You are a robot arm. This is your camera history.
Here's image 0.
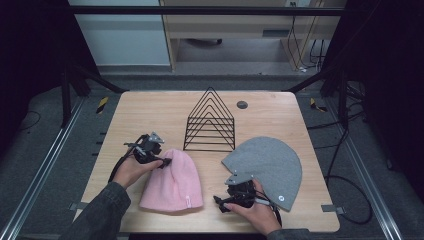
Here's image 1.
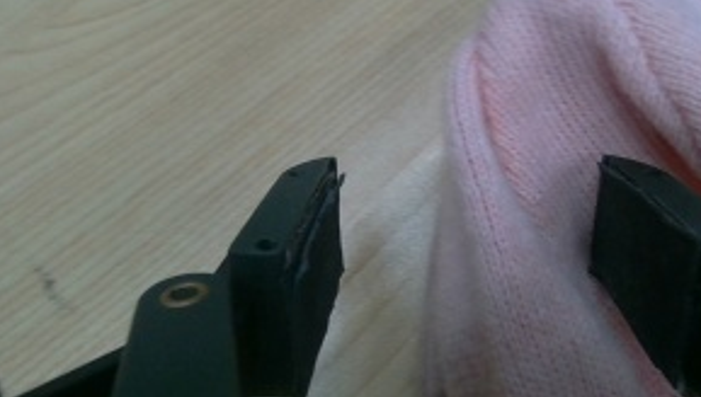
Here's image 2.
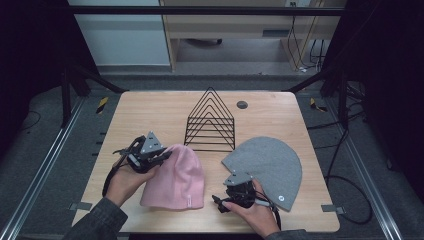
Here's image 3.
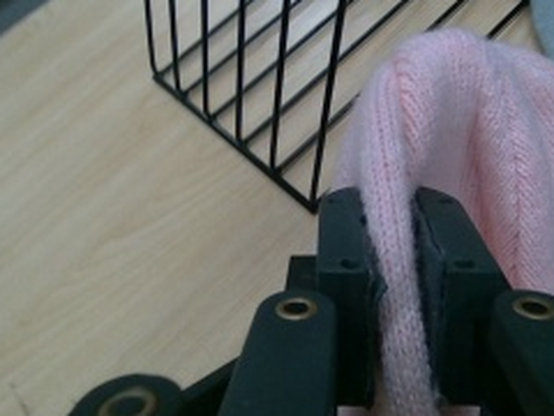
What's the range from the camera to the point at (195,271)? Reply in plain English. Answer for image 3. 26.5 centimetres, roughly.
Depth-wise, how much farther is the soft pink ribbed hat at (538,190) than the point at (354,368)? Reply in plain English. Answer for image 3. It's 3.8 centimetres deeper.
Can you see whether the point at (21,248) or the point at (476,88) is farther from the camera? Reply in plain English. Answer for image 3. The point at (21,248) is more distant.
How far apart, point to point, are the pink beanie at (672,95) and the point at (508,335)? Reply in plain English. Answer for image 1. 5.4 centimetres
